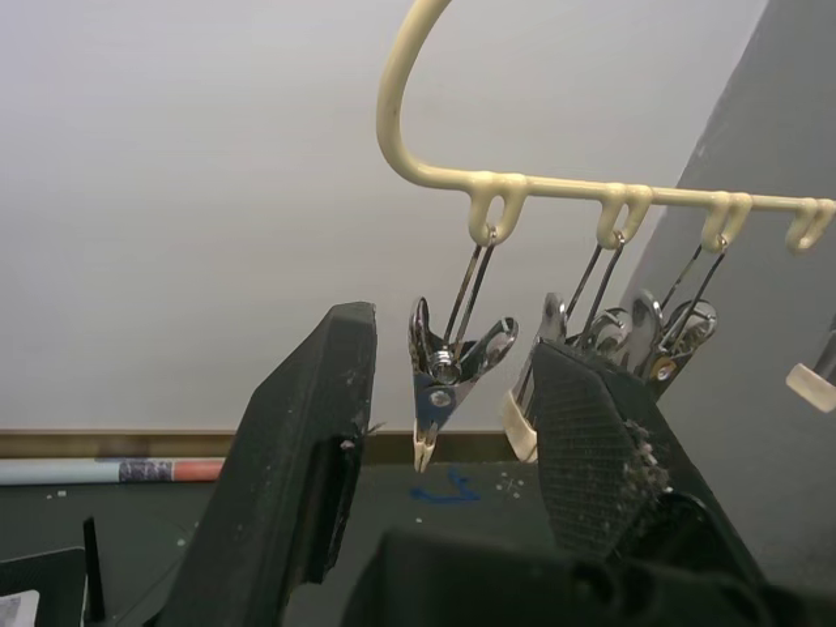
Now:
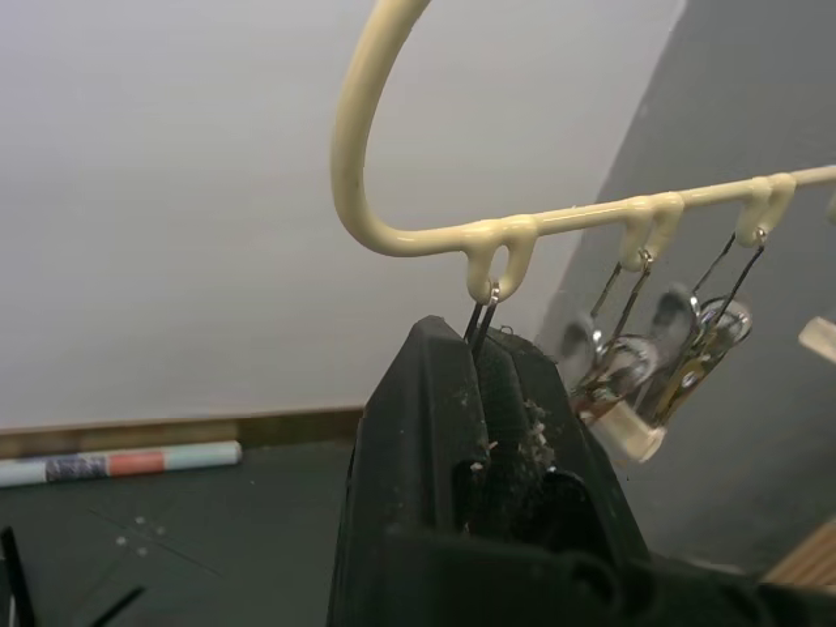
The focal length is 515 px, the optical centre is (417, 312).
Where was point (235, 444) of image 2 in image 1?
hidden
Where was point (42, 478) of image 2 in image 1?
[116, 478]
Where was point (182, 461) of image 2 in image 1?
hidden
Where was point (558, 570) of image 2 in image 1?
on the gripper
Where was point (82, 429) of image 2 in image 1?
[153, 434]
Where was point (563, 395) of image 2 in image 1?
on the gripper
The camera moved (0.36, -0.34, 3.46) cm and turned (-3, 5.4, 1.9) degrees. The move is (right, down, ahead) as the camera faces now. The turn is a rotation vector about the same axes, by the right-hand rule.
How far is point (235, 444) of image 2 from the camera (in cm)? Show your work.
In image 1: hidden, so can't triangulate
Depth ≈ 97.8 cm
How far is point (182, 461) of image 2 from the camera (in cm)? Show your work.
In image 1: hidden, so can't triangulate
Depth ≈ 92.7 cm
